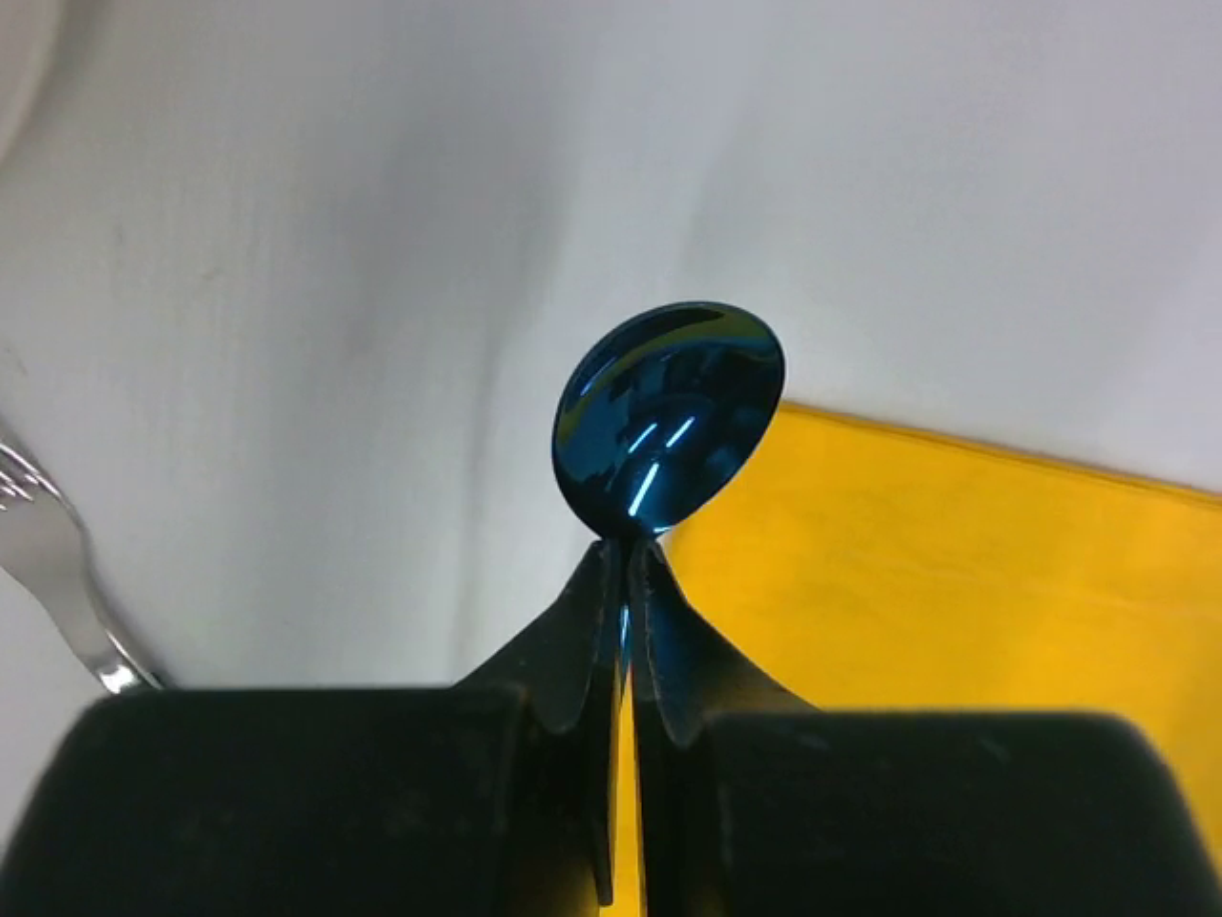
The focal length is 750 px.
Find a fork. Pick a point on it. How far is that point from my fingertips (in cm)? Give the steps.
Where the fingertips would meet: at (625, 556), depth: about 14.9 cm
Fork: at (44, 545), depth: about 19.6 cm
Forward = object depth - fingertip depth = 19.6 - 14.9 = 4.7 cm
Right of the fingertips: about -15.4 cm
Down from the fingertips: about 0.4 cm
Straight-line distance = sqrt(forward^2 + right^2 + down^2) = sqrt(4.7^2 + (-15.4)^2 + 0.4^2) = 16.1 cm
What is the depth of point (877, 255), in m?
0.21
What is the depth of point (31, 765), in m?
0.22
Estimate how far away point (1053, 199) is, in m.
0.21
